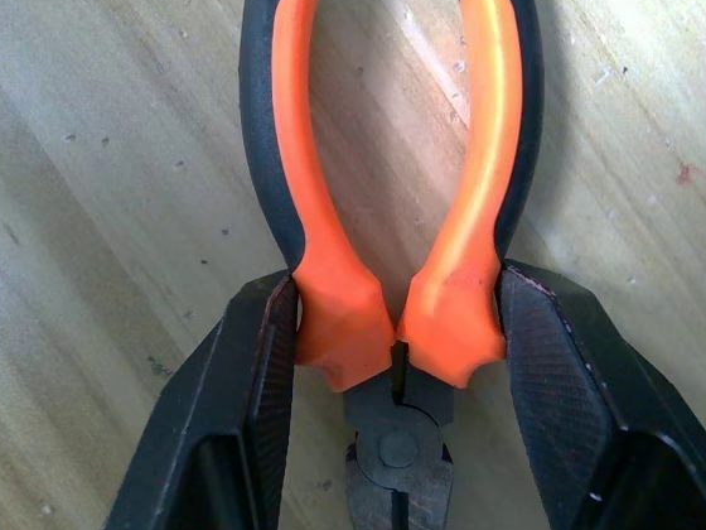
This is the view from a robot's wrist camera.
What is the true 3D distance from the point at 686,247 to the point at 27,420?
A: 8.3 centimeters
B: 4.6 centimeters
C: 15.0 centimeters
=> C
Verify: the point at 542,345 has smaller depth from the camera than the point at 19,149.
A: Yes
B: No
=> A
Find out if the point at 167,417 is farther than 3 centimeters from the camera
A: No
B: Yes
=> B
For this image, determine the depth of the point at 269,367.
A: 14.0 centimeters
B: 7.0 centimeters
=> B
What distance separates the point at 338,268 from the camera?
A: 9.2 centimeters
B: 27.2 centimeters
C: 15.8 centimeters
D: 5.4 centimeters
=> A
